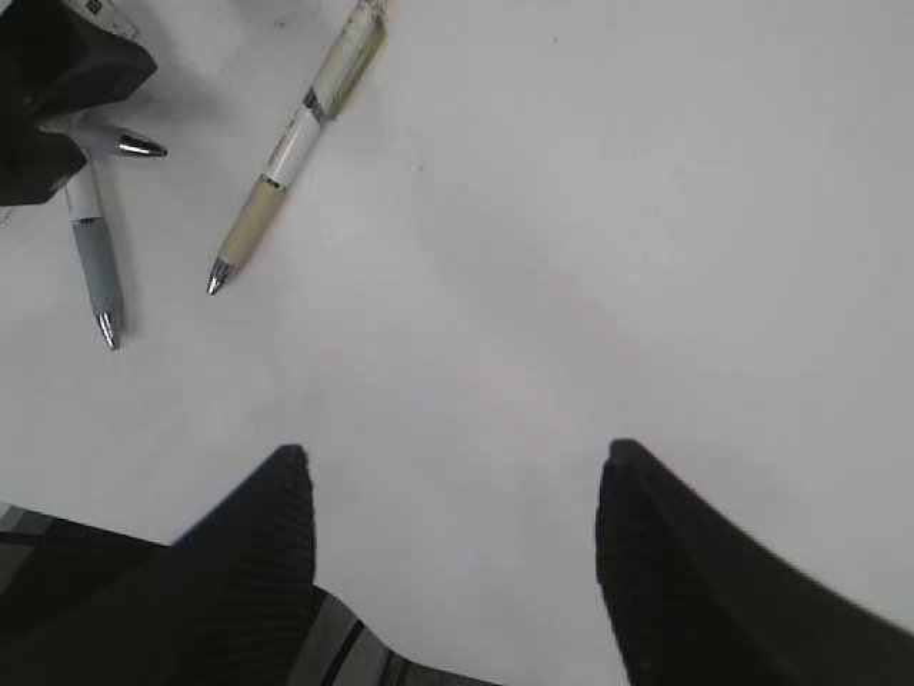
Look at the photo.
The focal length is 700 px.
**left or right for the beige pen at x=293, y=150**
left

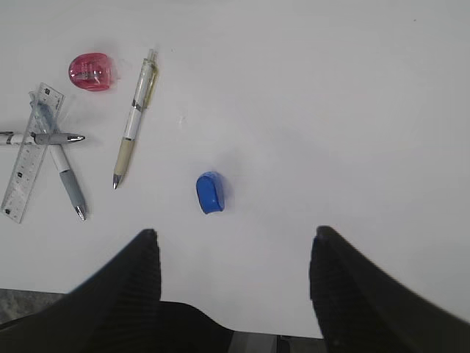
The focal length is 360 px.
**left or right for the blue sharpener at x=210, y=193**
left

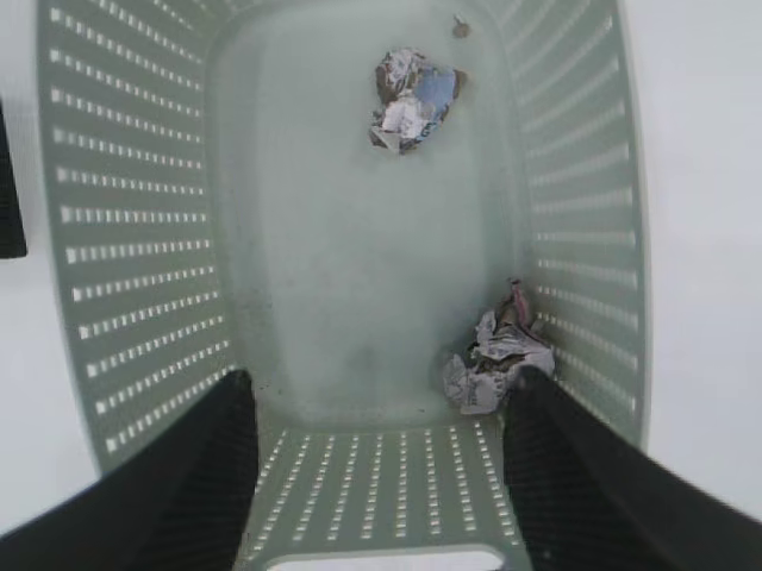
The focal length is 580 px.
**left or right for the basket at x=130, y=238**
left

